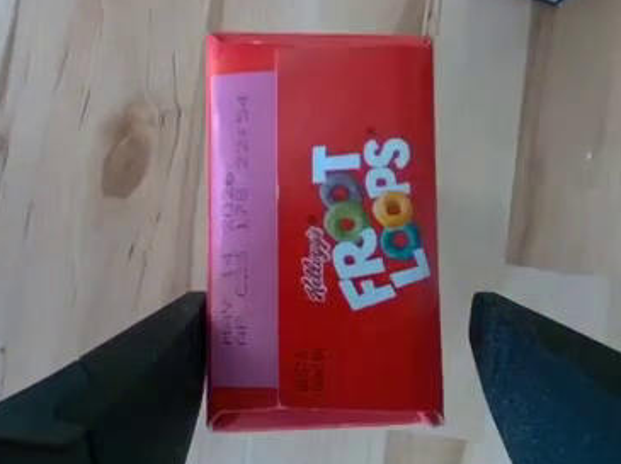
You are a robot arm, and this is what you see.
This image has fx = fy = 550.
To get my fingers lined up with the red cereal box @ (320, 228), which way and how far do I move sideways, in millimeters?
left by 6
